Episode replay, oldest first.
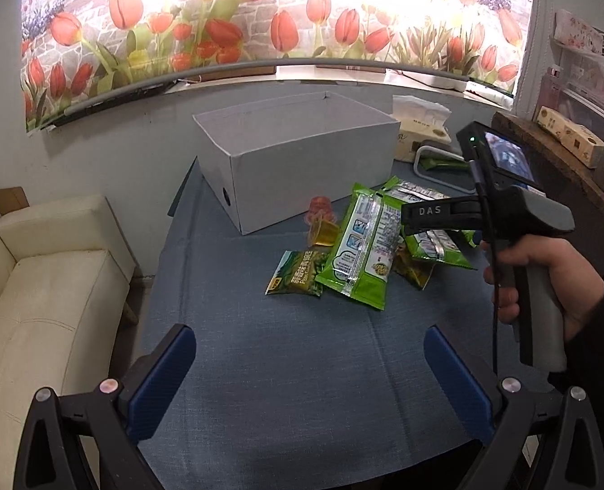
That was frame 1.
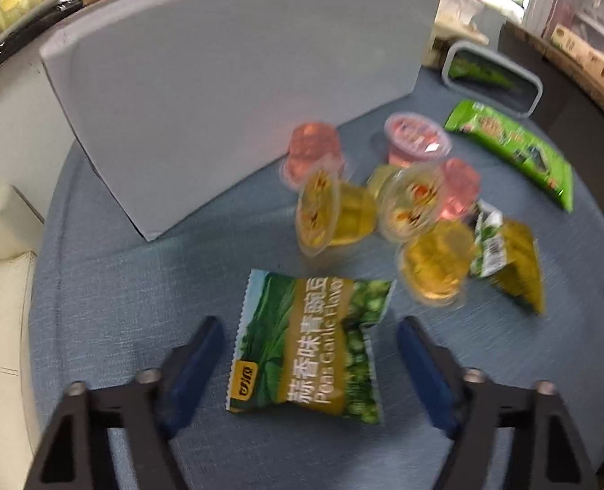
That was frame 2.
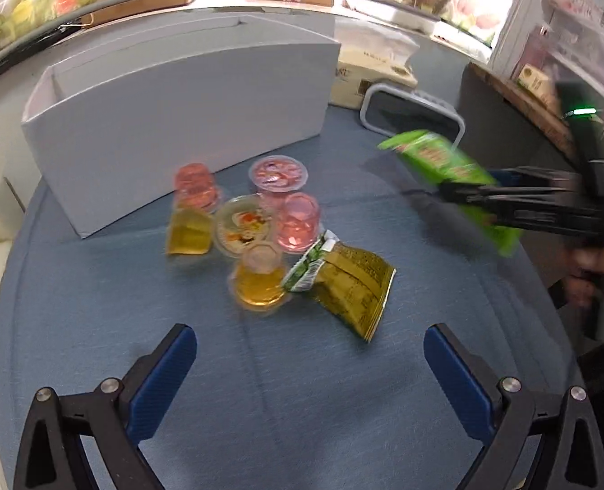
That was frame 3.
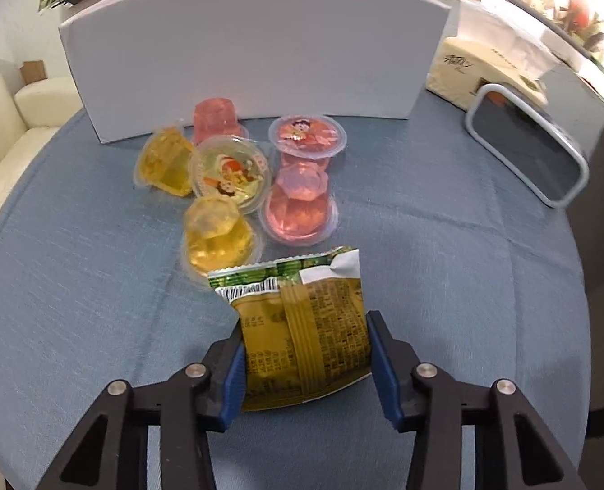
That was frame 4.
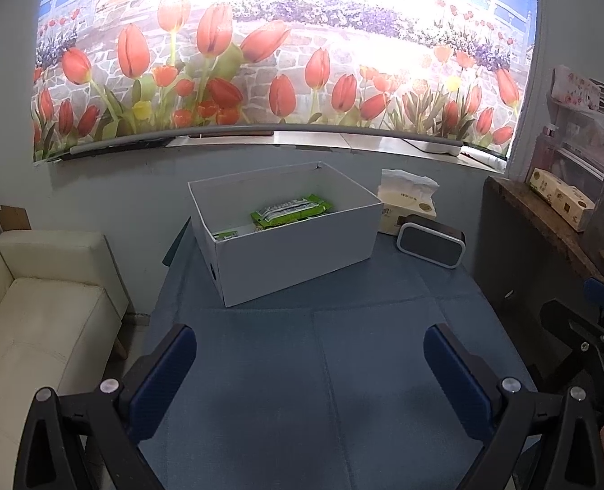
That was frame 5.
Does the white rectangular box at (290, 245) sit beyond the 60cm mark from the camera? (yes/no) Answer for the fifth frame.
No.
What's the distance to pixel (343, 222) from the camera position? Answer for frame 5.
42.1cm.
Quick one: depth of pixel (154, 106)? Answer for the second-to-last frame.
18.4cm.
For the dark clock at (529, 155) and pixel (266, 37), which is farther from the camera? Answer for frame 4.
The dark clock at (529, 155).
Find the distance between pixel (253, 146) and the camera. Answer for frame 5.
64.7cm.
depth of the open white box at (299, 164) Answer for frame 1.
34.8cm.
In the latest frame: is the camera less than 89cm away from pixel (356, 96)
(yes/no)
Yes.
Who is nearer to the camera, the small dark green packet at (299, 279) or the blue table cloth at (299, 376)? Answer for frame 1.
The blue table cloth.
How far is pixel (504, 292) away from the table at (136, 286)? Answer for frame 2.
21.8cm.
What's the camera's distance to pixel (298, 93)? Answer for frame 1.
60.0cm.
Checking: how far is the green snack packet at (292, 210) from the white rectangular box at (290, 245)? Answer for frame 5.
17.0cm.
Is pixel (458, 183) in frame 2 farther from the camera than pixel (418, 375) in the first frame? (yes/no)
No.
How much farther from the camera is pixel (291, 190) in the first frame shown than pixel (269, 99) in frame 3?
14.1cm.
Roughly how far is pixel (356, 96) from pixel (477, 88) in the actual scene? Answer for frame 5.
38.3cm.
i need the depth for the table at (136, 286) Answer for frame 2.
13.3cm.
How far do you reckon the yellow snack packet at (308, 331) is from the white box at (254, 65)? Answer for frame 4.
18.7cm.
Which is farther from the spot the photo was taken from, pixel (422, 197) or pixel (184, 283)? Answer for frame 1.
Pixel (422, 197).
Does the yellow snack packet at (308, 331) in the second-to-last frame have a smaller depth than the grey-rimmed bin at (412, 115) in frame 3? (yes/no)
Yes.
